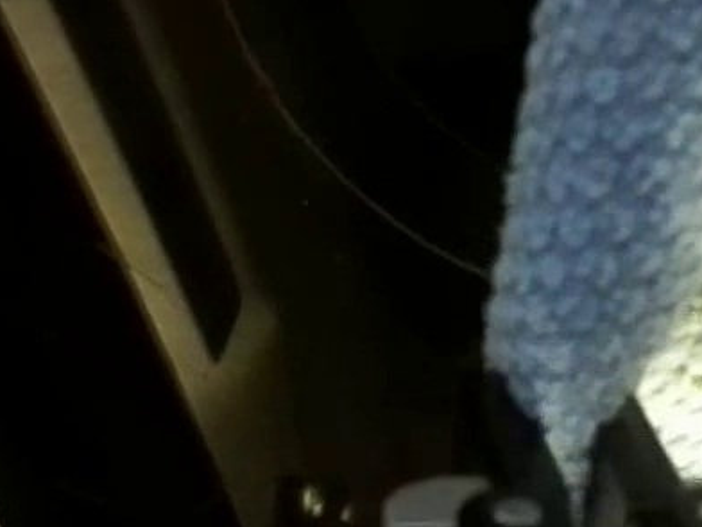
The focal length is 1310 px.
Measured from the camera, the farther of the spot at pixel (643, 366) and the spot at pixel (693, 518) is the spot at pixel (643, 366).
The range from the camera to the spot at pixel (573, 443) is 0.154 metres.
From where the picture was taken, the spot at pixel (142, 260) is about 0.667 metres away.
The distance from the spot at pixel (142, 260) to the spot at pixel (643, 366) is 0.525 metres.
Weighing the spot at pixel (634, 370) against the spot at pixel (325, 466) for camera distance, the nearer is the spot at pixel (634, 370).
